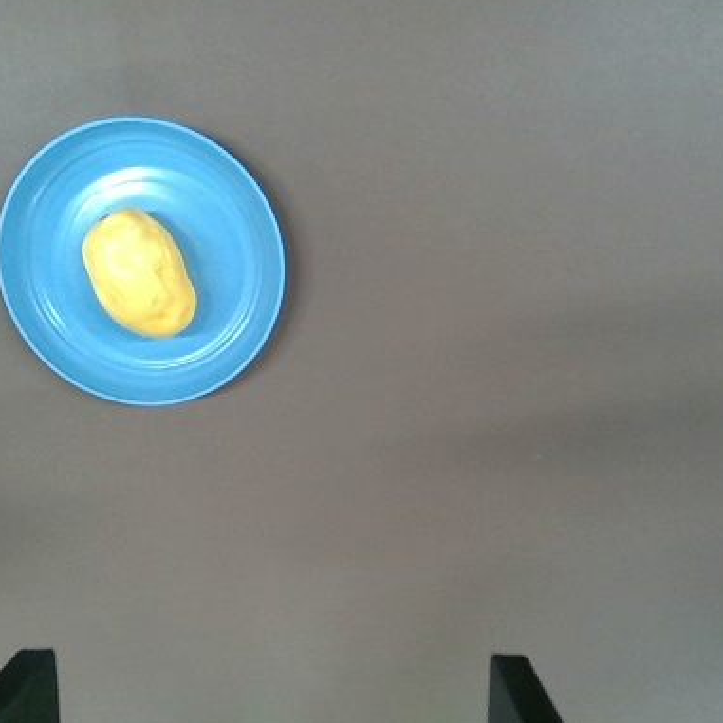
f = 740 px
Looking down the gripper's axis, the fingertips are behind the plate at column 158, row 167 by 14.3 inches.
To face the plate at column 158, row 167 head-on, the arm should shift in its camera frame up.
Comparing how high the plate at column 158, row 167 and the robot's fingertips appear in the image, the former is higher.
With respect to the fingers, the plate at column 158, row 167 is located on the left.
